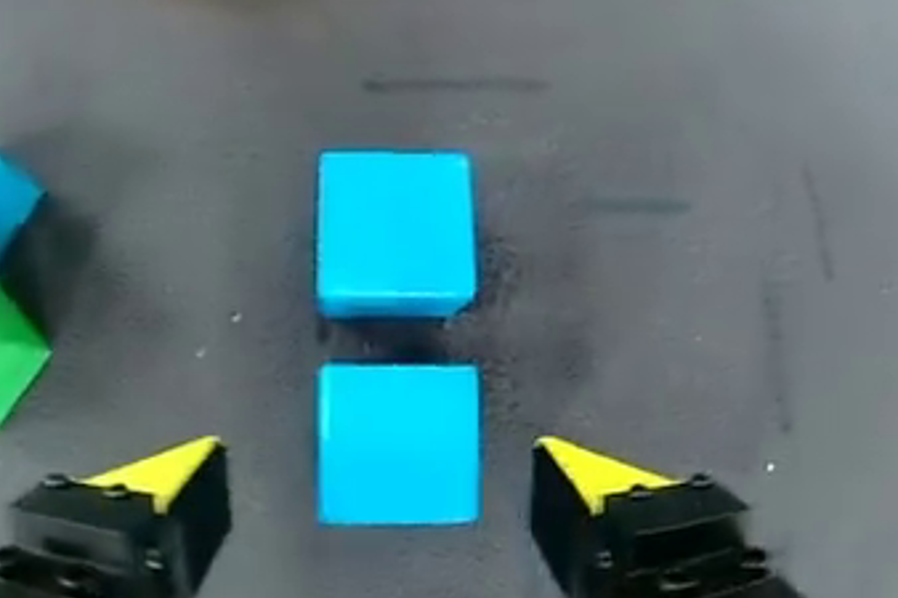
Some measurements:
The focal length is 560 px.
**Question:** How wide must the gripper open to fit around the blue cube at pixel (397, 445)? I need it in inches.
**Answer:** 1.2 inches.

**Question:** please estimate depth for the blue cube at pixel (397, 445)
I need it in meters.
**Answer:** 0.098 meters.

